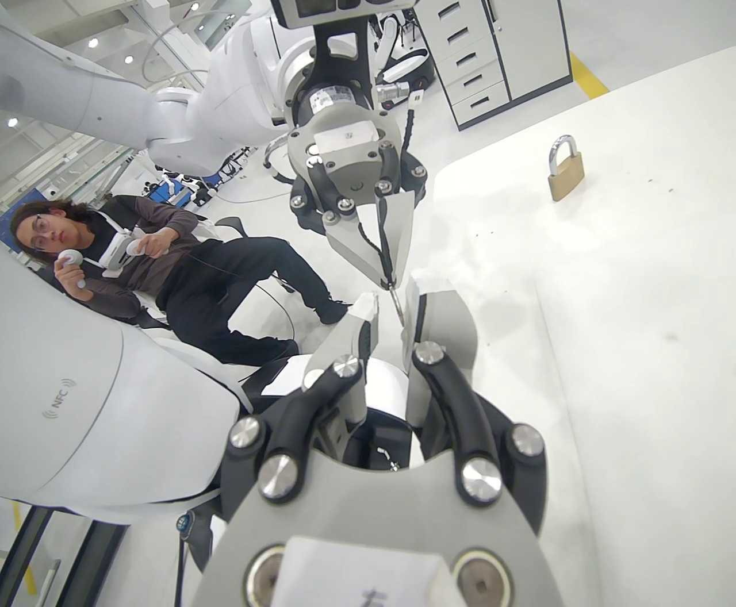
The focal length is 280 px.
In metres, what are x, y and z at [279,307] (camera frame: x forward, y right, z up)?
(1.940, -0.679, -0.164)

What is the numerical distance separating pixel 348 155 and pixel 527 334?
203 mm

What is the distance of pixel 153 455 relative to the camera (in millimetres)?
313

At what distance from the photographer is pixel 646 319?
19.1 cm

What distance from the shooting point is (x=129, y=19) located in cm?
326.2

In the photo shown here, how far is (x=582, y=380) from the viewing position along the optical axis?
19.1cm

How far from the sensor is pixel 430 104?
2.47 m

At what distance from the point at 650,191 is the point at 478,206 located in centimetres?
17.4

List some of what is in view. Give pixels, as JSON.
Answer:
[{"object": "key", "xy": [396, 300]}]

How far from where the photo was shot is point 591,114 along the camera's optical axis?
0.35 meters

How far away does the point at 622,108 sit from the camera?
0.32 m

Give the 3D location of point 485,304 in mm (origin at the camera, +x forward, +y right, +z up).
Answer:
(275, 111, -20)

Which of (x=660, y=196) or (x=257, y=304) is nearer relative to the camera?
(x=660, y=196)

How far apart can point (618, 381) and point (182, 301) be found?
54.39 inches

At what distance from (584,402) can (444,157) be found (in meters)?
1.94

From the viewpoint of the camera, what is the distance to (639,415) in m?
0.16

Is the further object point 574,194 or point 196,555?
point 196,555

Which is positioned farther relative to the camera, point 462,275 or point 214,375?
point 214,375
